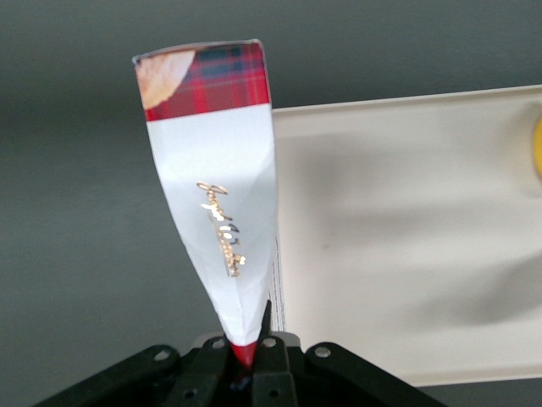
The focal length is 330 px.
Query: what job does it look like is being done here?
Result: It looks like a pick-and-place job, with a packet being moved into or out of the tray.
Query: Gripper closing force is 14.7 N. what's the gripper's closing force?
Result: The closing force is 14.7 N.
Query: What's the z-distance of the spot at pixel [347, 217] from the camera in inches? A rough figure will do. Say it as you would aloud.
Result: Twelve inches
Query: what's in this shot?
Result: A black gripper holds a white packet with a red tartan band and gold lettering above a grey surface, with an off-white tray to the right and a bit of something yellow at the edge.
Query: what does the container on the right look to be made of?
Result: It looks like plastic.
